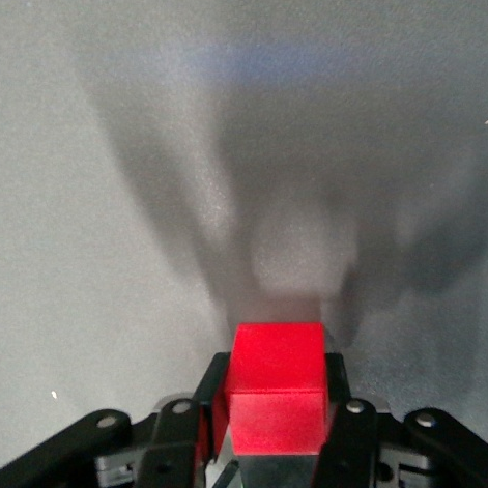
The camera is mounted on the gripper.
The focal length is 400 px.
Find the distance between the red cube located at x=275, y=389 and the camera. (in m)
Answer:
0.128
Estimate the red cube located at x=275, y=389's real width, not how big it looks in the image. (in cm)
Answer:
3.3
